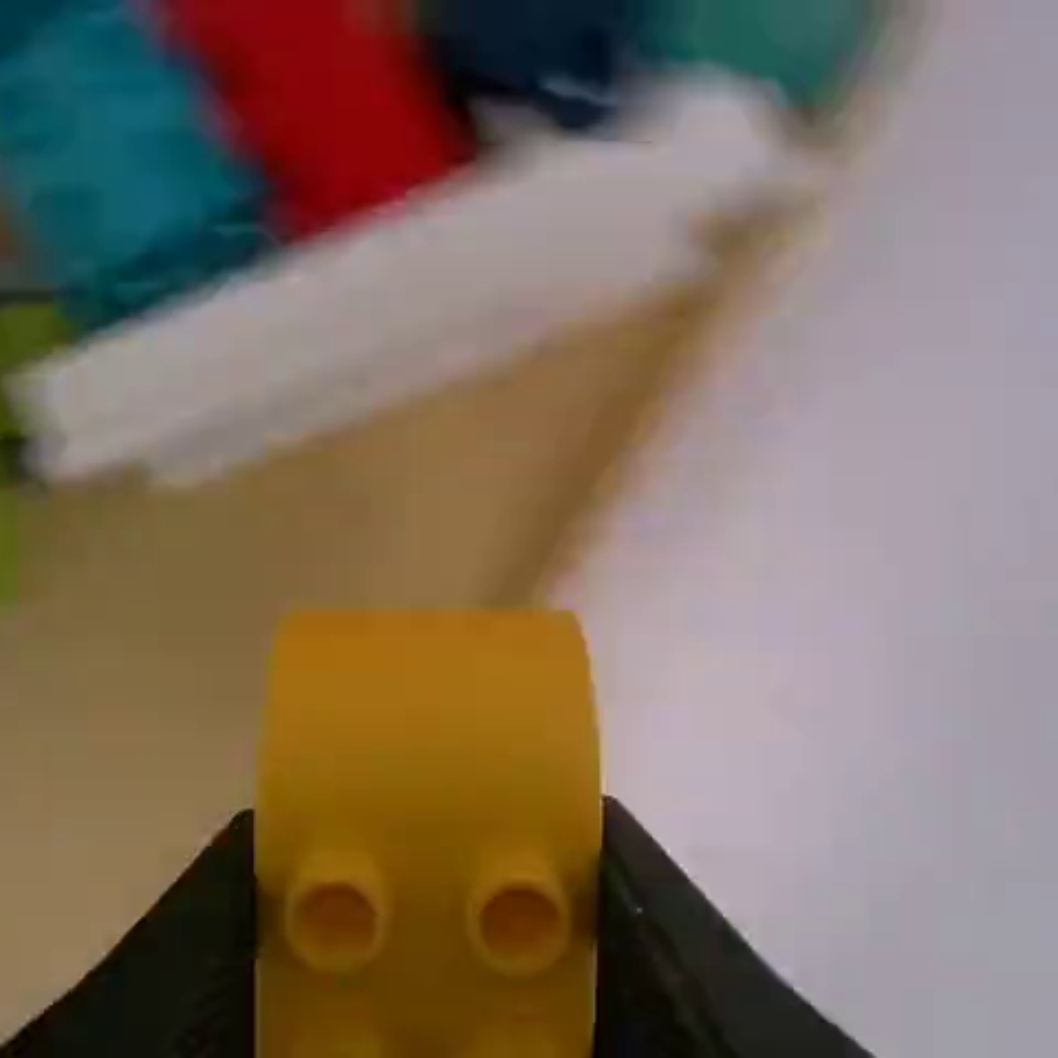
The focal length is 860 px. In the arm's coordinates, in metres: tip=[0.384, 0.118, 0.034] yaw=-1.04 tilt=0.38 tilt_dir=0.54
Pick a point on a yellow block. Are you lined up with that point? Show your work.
Yellow block: pixel (428, 739)
Spot straight below the gripper: (428, 849)
Gap right in the image ≈ 0.000 m
Gap up in the image ≈ 0.016 m
Image right, in the arm's axes = (cos(yaw), sin(yaw)) = (cos(-1.04), sin(-1.04)) = (0.506, -0.862)
Image up, in the arm's axes = (-sin(yaw), cos(yaw)) = (0.862, 0.506)
Move = gap right × image right + gap up × image up = 0.000 × (0.506, -0.862) + 0.016 × (0.862, 0.506) = (0.014, 0.008) m
Goal = tip + move = (0.384, 0.118) + (0.014, 0.008) = (0.398, 0.126) m
Length of the move = √(0.014² + 0.008²) = 0.016 m
Lined up (within 0.02 m)? 0.016 < 0.02, so yes
